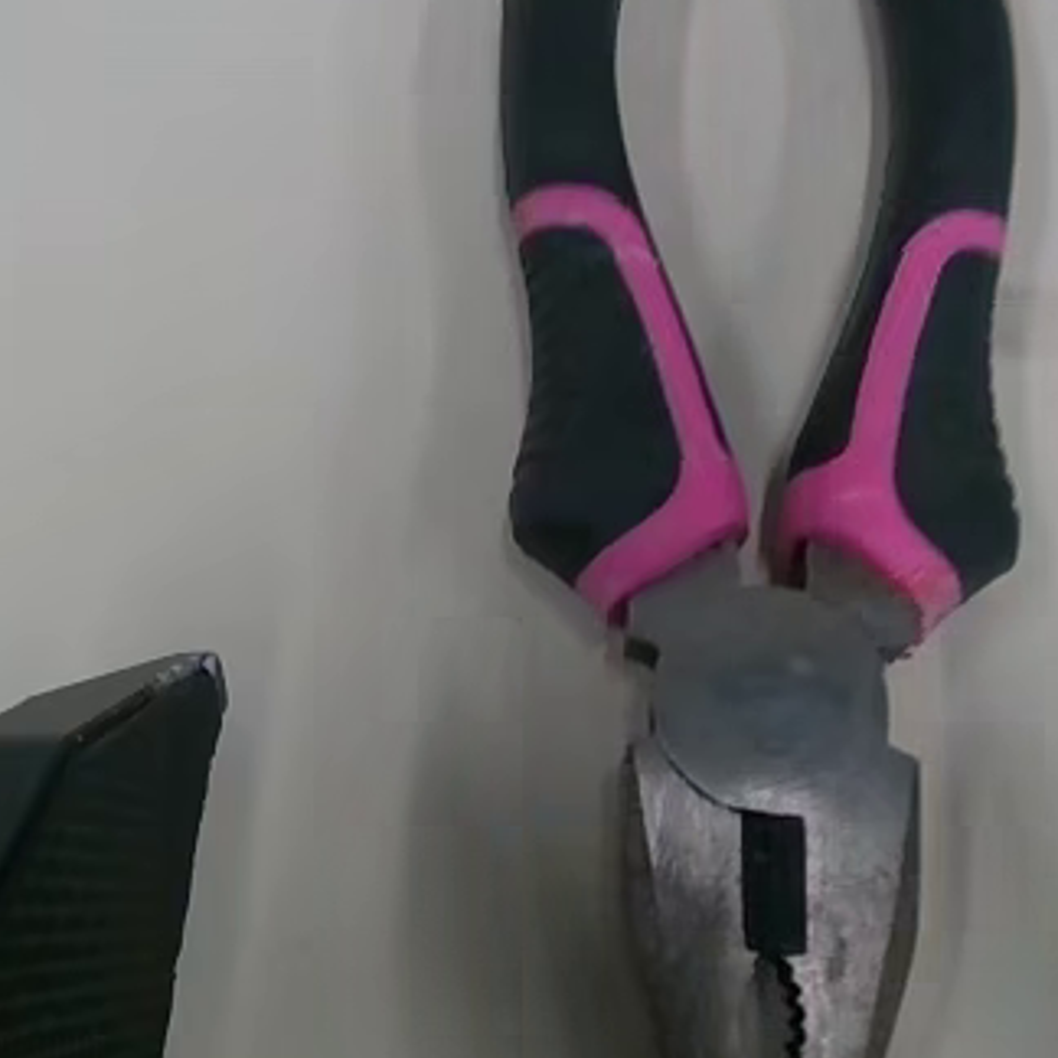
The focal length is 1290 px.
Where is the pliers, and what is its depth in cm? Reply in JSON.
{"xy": [772, 811], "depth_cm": 11.2}
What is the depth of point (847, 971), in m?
0.11
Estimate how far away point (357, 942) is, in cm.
12.2
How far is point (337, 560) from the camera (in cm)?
13.5
